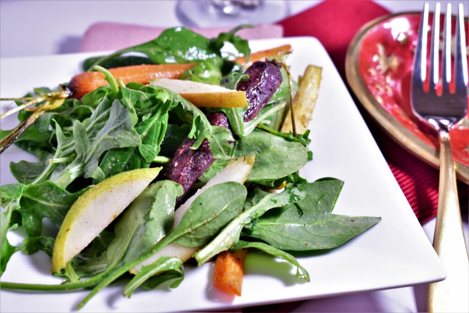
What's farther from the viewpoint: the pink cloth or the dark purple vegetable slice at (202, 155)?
The pink cloth
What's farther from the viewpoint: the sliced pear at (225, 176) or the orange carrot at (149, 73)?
The orange carrot
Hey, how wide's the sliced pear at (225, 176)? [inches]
0.9 in
